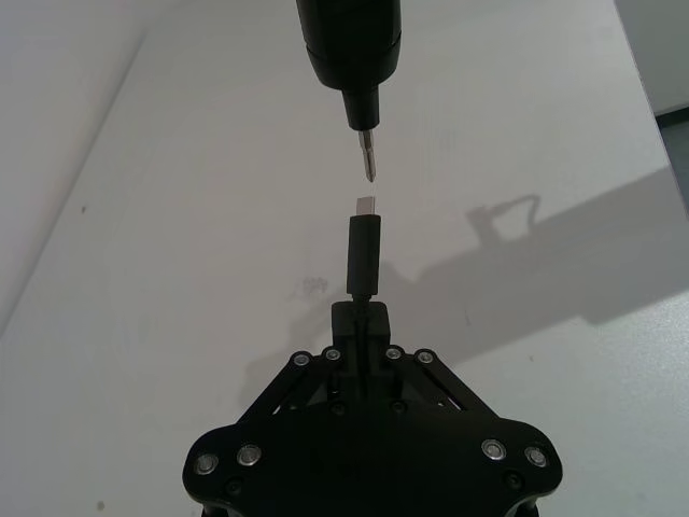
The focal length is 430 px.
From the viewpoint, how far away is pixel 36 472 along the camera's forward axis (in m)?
0.313

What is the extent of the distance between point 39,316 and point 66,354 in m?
0.071

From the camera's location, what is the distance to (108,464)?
30.1 centimetres

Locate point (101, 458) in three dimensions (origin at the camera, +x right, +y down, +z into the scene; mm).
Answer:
(-176, 144, 306)

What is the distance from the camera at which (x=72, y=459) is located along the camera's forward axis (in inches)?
12.25

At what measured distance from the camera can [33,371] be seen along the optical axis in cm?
37.3

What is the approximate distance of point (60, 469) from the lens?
30.9 centimetres

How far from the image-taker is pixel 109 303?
39.6 centimetres

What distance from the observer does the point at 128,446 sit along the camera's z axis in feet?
1.001

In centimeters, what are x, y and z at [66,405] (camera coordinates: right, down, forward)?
(-22.5, 11.8, 34.0)

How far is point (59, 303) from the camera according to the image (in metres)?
0.414

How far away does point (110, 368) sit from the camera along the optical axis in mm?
351

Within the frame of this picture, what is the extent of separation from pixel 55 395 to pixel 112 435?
0.079 metres

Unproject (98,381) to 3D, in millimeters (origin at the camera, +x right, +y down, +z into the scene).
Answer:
(-202, 100, 346)
